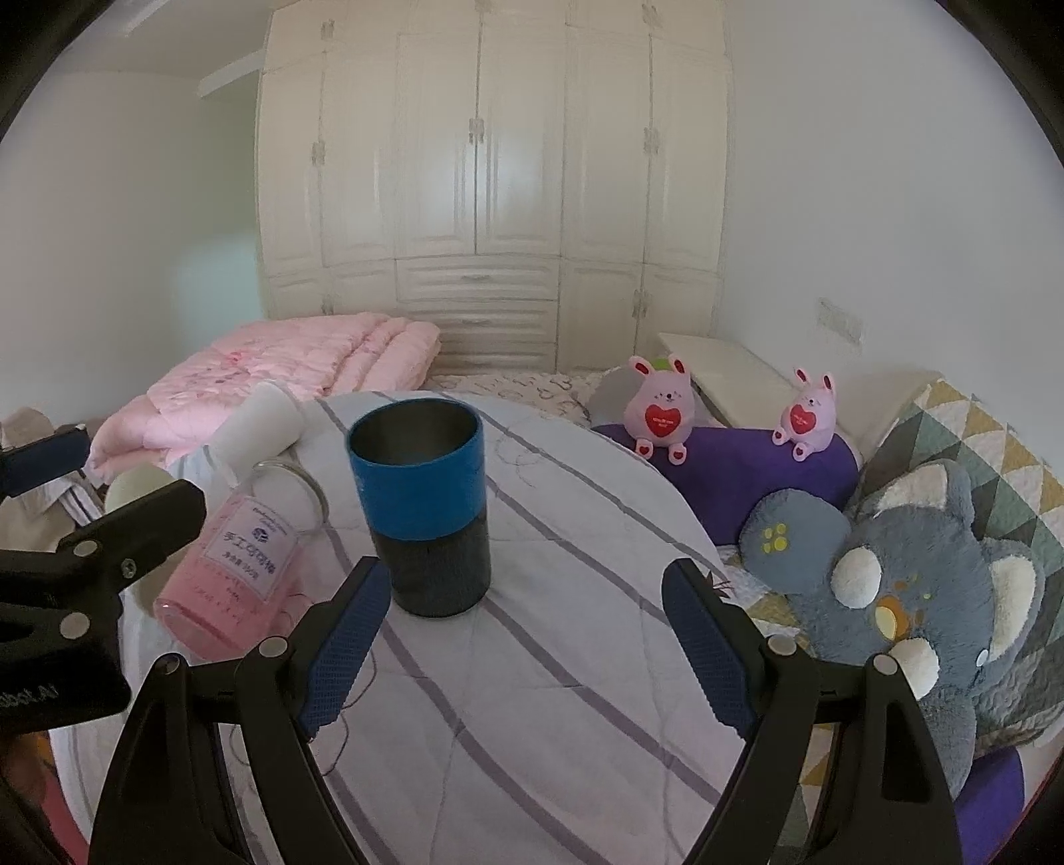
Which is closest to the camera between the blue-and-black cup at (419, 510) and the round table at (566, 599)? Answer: the blue-and-black cup
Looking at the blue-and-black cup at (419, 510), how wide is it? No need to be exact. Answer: About 2 inches across.
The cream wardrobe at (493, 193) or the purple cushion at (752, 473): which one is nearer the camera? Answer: The purple cushion is closer.
